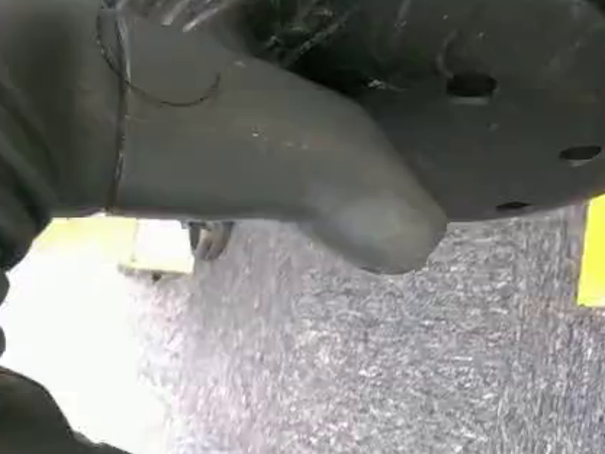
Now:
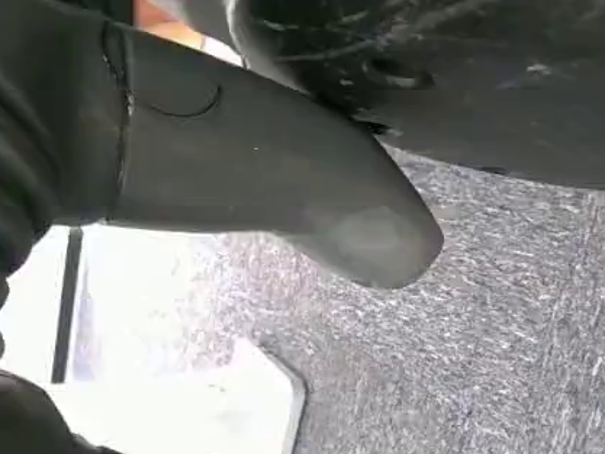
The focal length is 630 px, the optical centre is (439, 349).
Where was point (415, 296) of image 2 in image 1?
[366, 415]
